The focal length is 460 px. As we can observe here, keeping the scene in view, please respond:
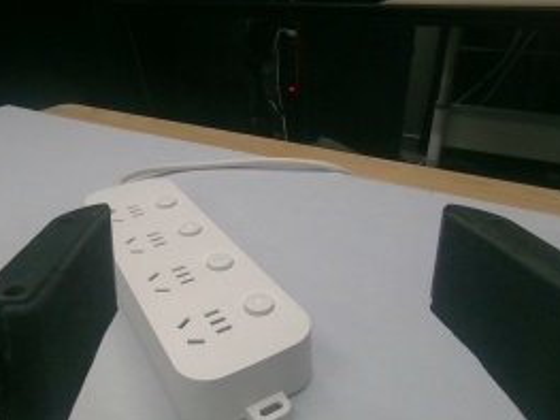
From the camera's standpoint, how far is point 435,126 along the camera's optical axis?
1685mm

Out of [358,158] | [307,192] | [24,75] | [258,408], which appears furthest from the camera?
[24,75]

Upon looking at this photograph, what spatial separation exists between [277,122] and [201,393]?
2.03 metres

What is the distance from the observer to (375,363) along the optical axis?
0.780ft

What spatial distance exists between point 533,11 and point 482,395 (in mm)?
923

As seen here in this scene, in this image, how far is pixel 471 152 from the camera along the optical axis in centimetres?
187.3

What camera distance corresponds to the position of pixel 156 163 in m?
0.46

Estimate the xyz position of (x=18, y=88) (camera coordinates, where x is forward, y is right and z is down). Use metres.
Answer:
(1.158, -0.702, -0.327)

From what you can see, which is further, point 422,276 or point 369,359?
point 422,276

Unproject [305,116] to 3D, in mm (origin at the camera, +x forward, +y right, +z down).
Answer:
(2329, 120, -467)

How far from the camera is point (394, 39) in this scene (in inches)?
72.70

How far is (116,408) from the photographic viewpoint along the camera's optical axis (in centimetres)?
20.4

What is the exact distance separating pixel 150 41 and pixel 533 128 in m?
1.36

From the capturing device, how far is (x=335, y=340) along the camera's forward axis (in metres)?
0.25

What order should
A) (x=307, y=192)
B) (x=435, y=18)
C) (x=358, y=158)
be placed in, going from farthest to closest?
(x=435, y=18), (x=358, y=158), (x=307, y=192)

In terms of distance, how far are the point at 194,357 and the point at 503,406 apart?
13.9 centimetres

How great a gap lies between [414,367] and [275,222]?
0.512ft

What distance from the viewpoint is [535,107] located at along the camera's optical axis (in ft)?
6.05

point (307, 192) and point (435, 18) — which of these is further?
point (435, 18)

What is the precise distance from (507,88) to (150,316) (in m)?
1.95

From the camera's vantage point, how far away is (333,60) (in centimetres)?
209.8

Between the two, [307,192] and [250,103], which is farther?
[250,103]

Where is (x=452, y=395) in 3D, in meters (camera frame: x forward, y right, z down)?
(0.222, 0.077, 0.084)
